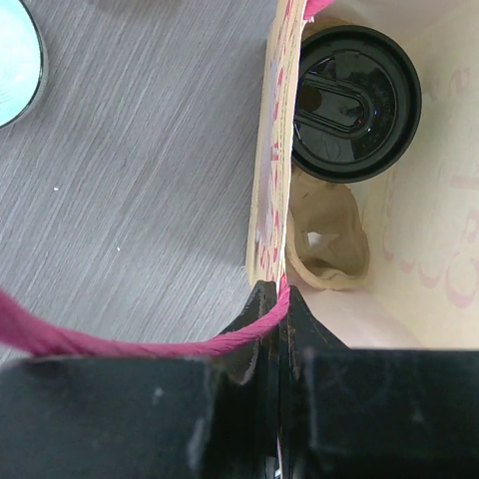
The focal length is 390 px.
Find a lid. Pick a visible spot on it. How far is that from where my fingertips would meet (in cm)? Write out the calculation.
Where the fingertips would meet: pixel (277, 289), depth ≈ 14.9 cm
Lid: pixel (357, 112), depth ≈ 22.9 cm
Forward = object depth − fingertip depth = 22.9 − 14.9 = 8.0 cm
Right of the fingertips ≈ 4.5 cm
Down from the fingertips ≈ -9.4 cm
Distance = √(forward² + right² + down²) = √(8.0² + 4.5² + (-9.4)²) = 13.1 cm
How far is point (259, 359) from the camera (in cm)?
7.8
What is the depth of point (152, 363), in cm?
3.4
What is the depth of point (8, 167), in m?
0.329
